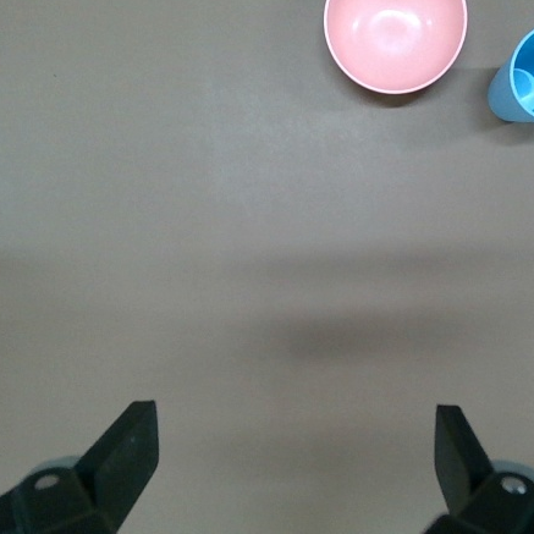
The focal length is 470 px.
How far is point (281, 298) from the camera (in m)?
0.534
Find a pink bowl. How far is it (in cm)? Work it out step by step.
Pixel: (395, 14)
Opposite edges: (324, 20), (466, 20)
Apparent size = 466 - 324 = 142 px
Physical size ≈ 13.4 cm
Distance from the camera = focal length × physical size / apparent size = 470 × 13.4 / 142 = 44.4 cm
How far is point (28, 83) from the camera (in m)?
0.506
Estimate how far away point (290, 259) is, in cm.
52.8
